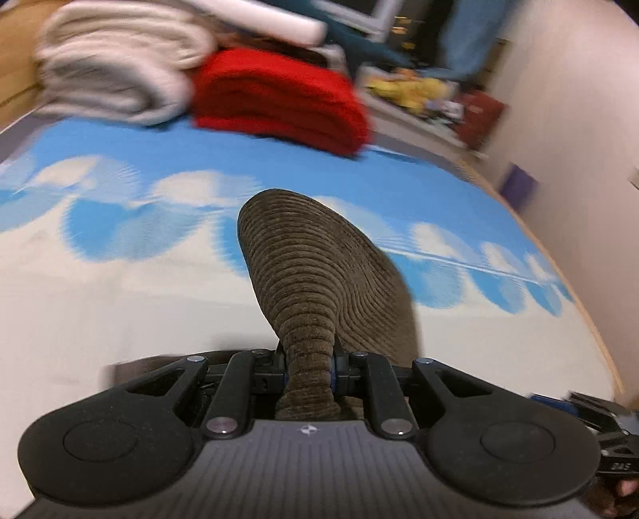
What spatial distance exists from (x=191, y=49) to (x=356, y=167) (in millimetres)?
626

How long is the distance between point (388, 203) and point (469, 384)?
76.6 centimetres

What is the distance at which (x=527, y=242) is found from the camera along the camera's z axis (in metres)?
1.03

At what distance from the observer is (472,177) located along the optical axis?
139.4 cm

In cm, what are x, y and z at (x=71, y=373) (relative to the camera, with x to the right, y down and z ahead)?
(-26.5, 11.4, 23.3)

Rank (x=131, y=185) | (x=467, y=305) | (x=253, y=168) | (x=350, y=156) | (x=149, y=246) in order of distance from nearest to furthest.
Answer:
(x=149, y=246)
(x=131, y=185)
(x=467, y=305)
(x=253, y=168)
(x=350, y=156)

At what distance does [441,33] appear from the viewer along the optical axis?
1.44 metres

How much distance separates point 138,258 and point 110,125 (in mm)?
547

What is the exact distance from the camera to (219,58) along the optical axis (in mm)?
655

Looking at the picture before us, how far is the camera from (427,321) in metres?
0.50

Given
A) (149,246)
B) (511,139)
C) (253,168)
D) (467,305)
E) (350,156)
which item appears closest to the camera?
(149,246)

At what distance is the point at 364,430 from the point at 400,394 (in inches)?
0.68

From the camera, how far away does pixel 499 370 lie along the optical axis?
1.543ft

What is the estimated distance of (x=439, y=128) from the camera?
1428 millimetres

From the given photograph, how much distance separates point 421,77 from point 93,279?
72.64 inches

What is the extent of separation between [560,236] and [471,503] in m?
1.70

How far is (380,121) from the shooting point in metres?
1.32

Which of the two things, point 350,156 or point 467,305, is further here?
point 350,156

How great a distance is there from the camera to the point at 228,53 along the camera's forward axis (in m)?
0.67

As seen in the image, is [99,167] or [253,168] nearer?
[99,167]

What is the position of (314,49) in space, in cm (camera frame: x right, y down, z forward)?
(0.4, -68.1, 74.3)

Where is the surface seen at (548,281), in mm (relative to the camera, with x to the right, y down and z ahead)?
(898, 47, 875)

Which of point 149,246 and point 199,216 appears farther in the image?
point 199,216
